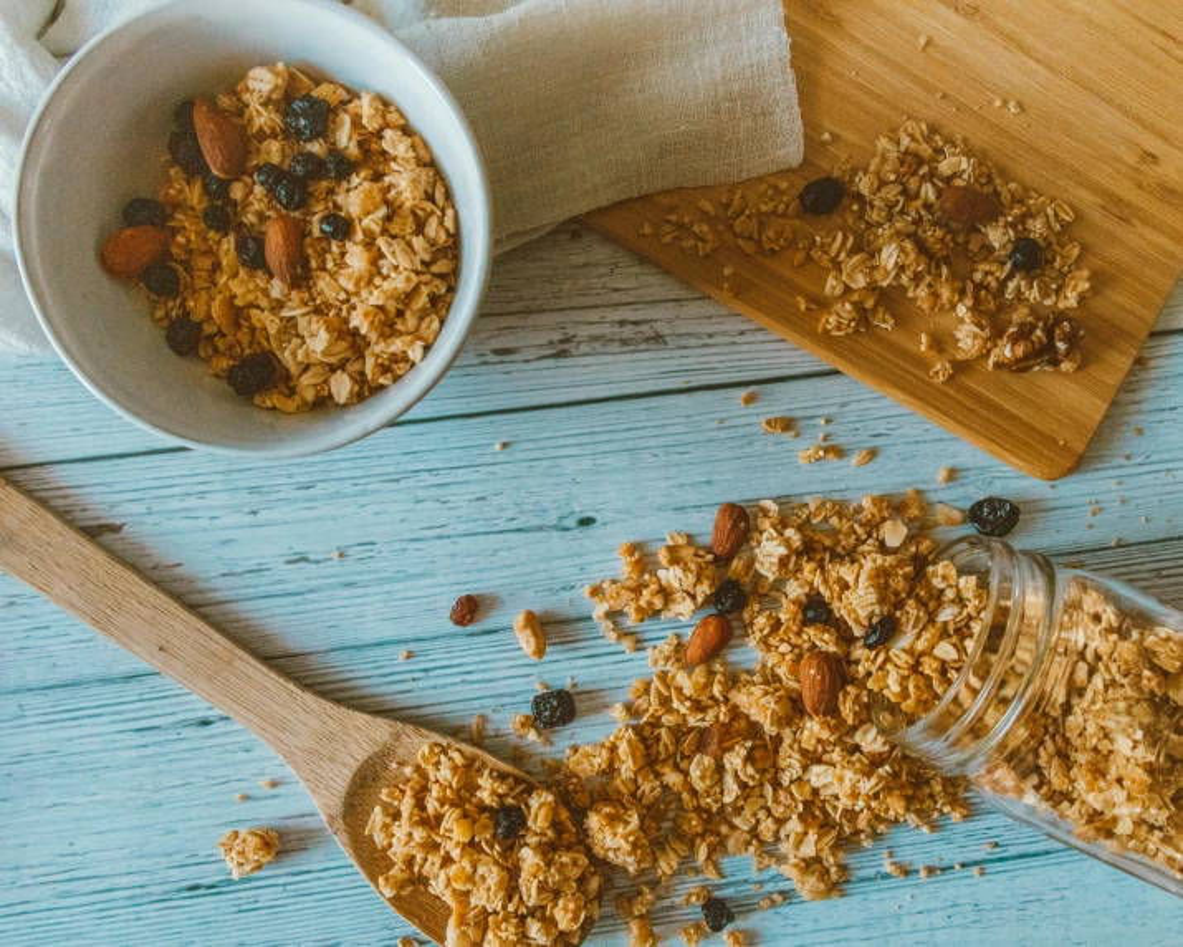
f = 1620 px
Estimate the camera's range to the granola in bowl at x=295, y=242. (Unit: cm) Tell me briefly. I'd estimate 48.1 cm.
Roughly how far is the whole almond at x=220, y=139 from the granola in bowl at x=295, y=242 in the actual scene, in cm? Tell me briefly. The distance is about 3.7 cm.
Report the depth value at the granola spilling from jar at x=791, y=704. (Unit: cm) Tell me briefly. Depth: 54.8 cm.
Estimate depth: the whole almond at x=220, y=139. (Unit: cm) Tell me briefly. About 48.0 cm from the camera.
